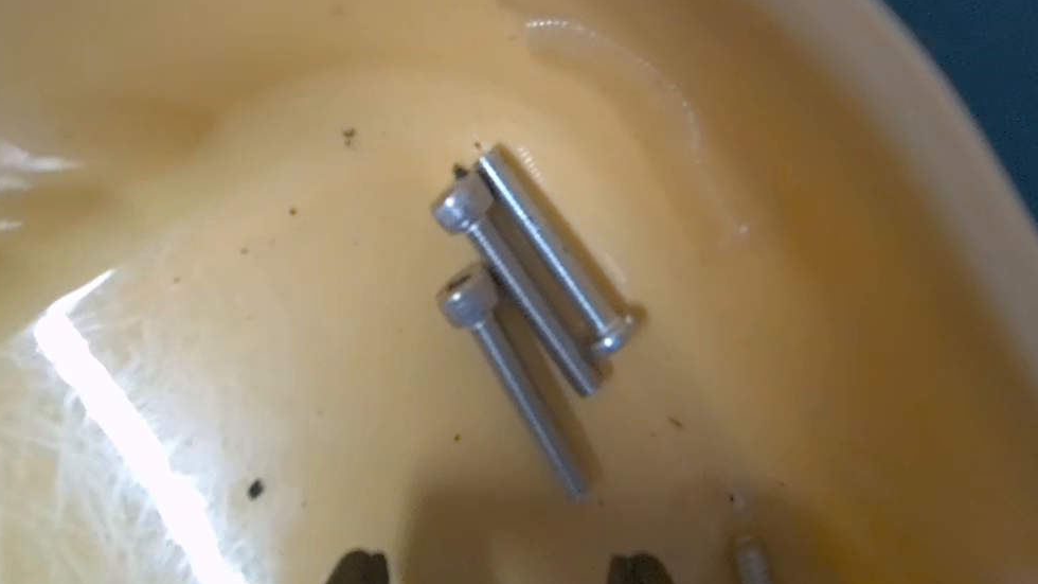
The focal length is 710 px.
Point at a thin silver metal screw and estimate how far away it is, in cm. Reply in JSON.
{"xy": [585, 289], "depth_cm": 10.7}
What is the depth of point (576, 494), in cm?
10.9
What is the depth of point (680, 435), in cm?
11.0
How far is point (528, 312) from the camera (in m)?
0.106
